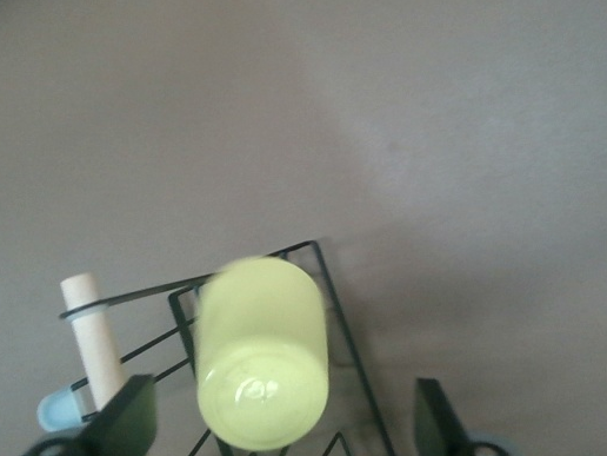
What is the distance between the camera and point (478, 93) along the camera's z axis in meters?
0.312

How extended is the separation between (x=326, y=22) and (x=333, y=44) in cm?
1.8

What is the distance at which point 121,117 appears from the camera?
394 millimetres

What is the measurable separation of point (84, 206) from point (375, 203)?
25.7 centimetres

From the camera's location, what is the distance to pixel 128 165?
1.288ft

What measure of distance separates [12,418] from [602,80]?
0.561 m

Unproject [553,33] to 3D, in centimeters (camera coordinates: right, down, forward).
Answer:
(16.8, -13.1, 29.7)

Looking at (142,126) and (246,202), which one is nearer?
(246,202)

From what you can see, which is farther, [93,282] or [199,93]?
[199,93]

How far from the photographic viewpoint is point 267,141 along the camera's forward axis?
1.169ft

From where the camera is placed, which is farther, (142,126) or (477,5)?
(142,126)

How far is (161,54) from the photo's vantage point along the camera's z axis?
0.383m

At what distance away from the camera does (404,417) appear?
0.329 metres

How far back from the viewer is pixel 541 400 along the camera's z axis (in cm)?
30.2

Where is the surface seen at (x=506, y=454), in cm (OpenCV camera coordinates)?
(4.7, 5.3, 10.4)

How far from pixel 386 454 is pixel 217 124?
0.932ft

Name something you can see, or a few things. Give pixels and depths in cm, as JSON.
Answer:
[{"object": "yellow cup", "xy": [264, 351], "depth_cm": 16.0}]

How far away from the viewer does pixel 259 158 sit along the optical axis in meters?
0.358
